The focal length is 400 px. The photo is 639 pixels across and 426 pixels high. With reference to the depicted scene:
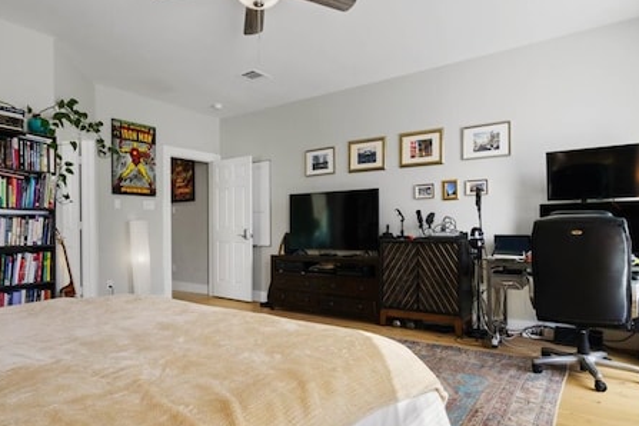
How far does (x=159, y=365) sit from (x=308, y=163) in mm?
4362

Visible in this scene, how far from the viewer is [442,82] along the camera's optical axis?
4.39m

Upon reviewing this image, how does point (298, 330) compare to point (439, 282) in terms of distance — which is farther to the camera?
point (439, 282)

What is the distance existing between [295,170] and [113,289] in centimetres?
268

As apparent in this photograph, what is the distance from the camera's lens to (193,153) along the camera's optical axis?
5532 millimetres

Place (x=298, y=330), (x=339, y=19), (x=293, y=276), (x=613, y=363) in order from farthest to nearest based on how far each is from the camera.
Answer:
(x=293, y=276), (x=339, y=19), (x=613, y=363), (x=298, y=330)

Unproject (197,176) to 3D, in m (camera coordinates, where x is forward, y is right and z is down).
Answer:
(6.37, -1.98, -0.58)

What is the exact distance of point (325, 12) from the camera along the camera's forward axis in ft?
10.4

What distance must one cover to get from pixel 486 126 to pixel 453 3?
4.52ft

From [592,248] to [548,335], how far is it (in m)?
1.58

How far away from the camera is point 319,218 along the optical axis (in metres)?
4.94

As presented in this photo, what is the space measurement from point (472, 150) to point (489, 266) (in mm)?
1235

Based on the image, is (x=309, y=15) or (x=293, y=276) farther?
(x=293, y=276)

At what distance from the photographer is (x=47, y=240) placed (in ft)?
9.73

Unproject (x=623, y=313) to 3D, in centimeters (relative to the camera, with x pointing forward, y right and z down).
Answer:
(255, 181, 61)

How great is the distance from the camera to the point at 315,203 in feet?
16.3

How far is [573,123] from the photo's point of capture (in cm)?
379

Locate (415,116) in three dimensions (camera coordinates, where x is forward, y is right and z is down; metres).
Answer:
(4.54, 1.02, -1.04)

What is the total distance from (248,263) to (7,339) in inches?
166

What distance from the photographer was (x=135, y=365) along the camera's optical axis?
1.01m

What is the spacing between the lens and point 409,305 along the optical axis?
403 centimetres

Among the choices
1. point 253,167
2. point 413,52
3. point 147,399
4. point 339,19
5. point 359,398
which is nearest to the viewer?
point 147,399

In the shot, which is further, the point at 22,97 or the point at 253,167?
the point at 253,167
